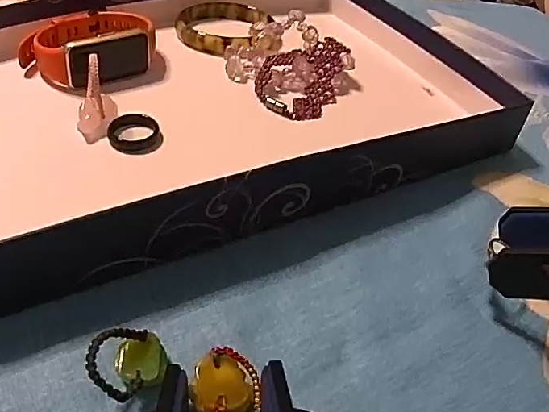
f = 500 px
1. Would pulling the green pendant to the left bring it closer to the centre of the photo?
No.
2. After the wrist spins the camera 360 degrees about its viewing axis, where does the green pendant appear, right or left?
Left.
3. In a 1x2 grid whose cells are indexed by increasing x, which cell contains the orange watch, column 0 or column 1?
Column 0.
